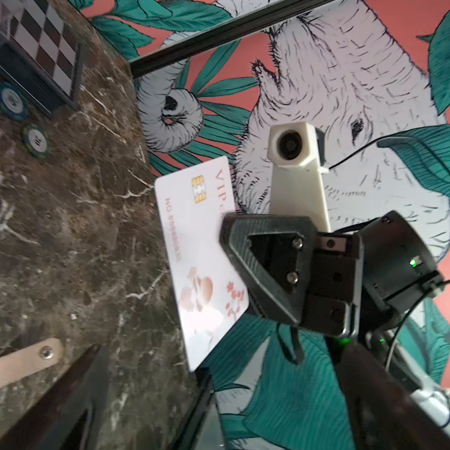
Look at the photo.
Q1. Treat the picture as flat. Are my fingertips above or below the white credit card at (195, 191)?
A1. Below.

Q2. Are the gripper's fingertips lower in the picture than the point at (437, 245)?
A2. Yes.

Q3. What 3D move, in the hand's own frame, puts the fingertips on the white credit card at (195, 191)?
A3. Left: 1.0 cm, up: 2.2 cm, forward: 6.5 cm.

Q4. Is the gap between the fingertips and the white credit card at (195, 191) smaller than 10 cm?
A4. Yes.

